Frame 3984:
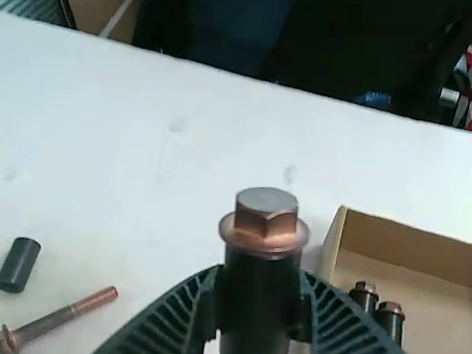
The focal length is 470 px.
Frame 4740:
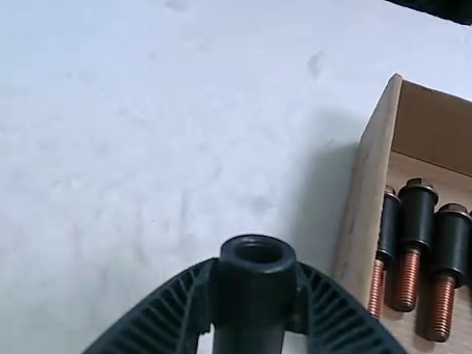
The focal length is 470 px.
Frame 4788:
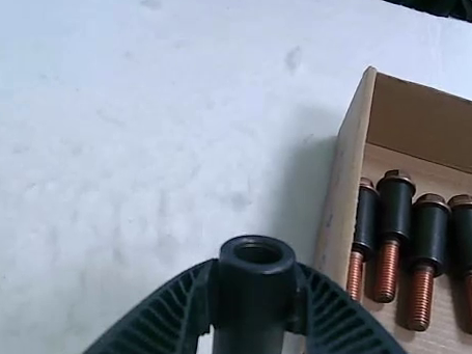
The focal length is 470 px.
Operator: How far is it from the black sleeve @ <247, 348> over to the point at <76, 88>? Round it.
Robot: 21 centimeters
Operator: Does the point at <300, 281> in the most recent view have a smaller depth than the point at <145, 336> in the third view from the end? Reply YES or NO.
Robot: NO
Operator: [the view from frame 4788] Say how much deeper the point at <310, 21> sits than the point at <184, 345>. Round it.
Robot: 28 centimeters
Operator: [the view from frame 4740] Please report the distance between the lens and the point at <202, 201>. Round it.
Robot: 24 centimeters
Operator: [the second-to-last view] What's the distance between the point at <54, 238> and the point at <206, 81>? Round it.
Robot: 14 centimeters
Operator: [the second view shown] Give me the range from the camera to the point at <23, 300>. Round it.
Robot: 19 centimeters
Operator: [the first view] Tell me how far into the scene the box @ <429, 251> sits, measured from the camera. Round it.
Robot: 33 centimeters
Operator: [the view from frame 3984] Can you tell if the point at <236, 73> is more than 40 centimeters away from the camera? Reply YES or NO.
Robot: YES
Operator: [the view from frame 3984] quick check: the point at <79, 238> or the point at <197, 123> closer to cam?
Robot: The point at <79, 238>
